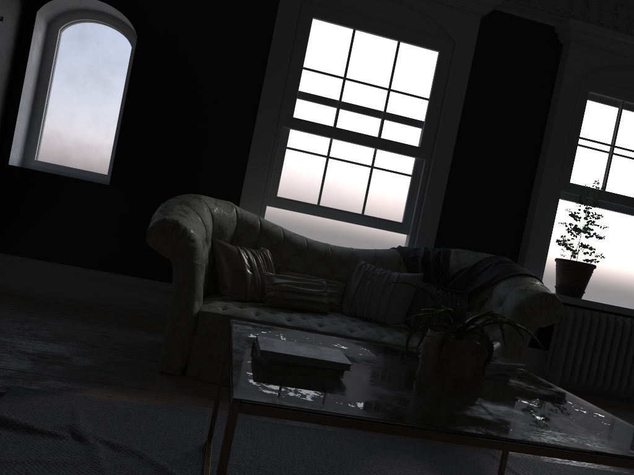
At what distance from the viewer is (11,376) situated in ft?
9.13

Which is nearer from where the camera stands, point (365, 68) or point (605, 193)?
point (365, 68)

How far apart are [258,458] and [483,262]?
259cm

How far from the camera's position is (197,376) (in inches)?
132

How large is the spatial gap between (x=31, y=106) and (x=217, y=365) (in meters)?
3.18

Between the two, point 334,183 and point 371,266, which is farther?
point 334,183

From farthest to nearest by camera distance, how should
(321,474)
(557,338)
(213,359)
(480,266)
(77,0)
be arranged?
(557,338), (77,0), (480,266), (213,359), (321,474)

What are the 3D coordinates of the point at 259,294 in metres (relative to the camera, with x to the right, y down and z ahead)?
(-0.41, 0.33, 3.90)

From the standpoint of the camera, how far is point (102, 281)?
4.80 meters

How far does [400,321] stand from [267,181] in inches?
68.9

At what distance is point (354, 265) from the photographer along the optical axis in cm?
448

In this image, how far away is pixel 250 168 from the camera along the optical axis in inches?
190

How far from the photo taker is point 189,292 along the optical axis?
10.9ft

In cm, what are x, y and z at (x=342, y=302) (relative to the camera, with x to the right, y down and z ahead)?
(20, 42, 429)

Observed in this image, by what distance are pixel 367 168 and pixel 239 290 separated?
76.5 inches

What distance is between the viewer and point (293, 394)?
151cm

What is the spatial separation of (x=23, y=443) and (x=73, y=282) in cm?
287

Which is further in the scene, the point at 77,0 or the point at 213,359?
the point at 77,0

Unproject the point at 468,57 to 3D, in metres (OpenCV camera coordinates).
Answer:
(1.40, -1.78, 5.09)

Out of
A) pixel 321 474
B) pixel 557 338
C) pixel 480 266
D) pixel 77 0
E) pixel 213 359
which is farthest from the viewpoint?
pixel 557 338

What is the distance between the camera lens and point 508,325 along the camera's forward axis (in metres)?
3.70

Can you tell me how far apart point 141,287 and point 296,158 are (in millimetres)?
1801

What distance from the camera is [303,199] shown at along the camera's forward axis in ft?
16.5
